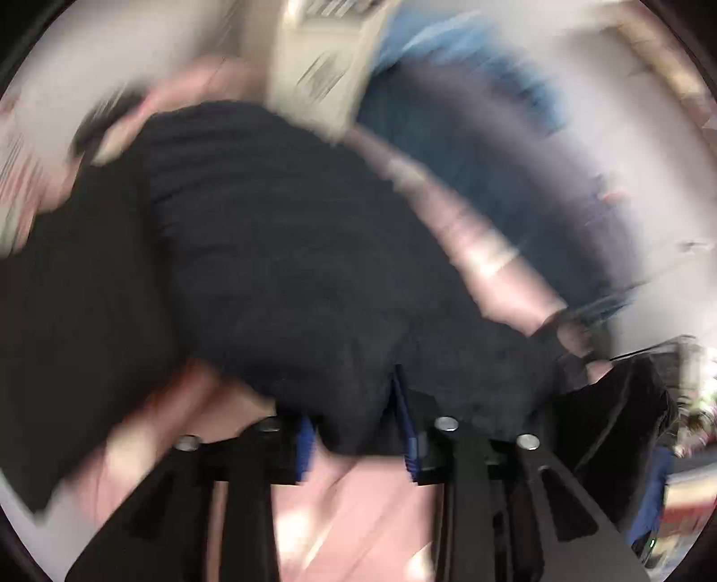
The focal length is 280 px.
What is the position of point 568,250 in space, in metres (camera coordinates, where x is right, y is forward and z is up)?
(0.660, 0.670, 0.158)

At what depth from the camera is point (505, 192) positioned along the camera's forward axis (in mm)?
769

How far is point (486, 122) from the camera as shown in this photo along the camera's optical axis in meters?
0.705

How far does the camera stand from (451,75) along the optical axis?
731 mm

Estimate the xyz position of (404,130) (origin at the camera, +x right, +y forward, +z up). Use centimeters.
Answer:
(18.8, 95.6, 69.6)

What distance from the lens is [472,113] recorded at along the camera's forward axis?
0.718 meters

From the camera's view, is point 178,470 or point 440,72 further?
point 440,72

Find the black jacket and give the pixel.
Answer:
(278, 251)

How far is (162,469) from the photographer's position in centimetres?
5.0

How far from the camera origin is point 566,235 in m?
0.655

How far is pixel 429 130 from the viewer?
2.874ft

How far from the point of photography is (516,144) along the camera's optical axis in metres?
0.669

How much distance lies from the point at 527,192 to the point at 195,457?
95.4 centimetres

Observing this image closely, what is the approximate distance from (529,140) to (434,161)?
0.386 metres

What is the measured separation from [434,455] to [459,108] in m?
1.033

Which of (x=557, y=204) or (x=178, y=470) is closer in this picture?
(x=178, y=470)
